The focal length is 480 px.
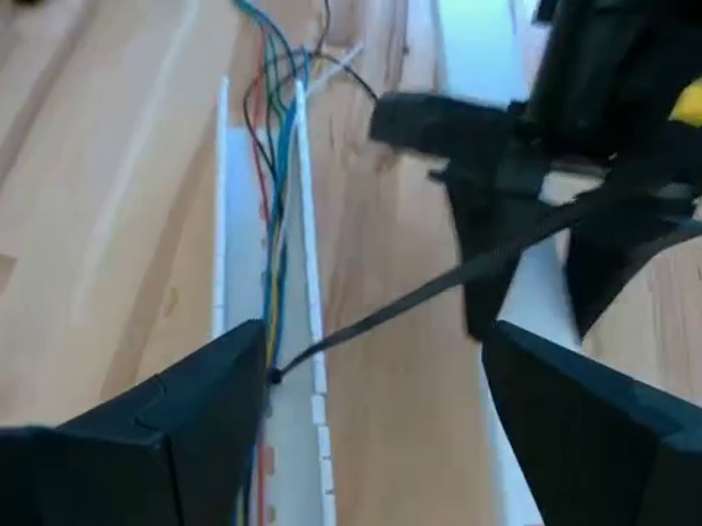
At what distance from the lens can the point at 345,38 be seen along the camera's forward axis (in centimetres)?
38.1

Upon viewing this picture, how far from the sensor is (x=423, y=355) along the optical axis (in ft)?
0.938

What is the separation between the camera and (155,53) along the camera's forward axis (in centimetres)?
34.8

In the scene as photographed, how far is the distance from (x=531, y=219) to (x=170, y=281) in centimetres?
20.2

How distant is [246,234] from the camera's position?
11.79 inches

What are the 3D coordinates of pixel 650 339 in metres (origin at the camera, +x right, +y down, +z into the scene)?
(0.196, 0.050, 0.317)

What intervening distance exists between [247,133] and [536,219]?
0.218 m

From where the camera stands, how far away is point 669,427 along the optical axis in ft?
0.207

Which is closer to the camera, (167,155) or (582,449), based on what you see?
(582,449)

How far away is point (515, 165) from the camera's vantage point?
180mm

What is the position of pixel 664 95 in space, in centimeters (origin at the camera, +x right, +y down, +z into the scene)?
(10.8, -5.8, 16.7)

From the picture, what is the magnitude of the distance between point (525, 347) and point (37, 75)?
1.234 ft

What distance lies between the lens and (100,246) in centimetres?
28.0

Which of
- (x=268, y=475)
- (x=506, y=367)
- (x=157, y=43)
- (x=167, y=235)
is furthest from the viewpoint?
(x=157, y=43)

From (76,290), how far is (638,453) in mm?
283

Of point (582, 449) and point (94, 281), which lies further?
point (94, 281)

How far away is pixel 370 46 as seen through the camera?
1.256 ft

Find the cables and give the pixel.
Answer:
(274,219)
